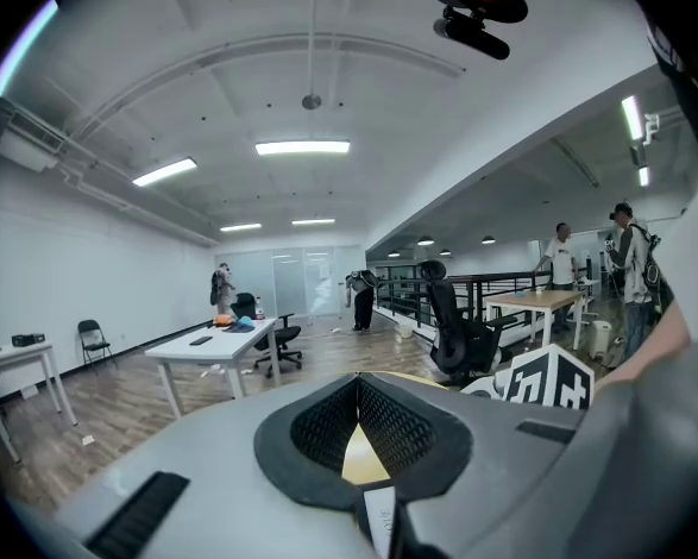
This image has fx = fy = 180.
1. Can you see whether the point at 335,173 or the point at 228,223 is farther from the camera?
I think the point at 228,223.
2. Which has more distance from the camera: the point at 441,151 or the point at 410,207?
The point at 410,207 lies farther out.
3. Distance from camera to the point at 349,119 minus distance to the point at 419,360: what is it?
About 0.33 metres.
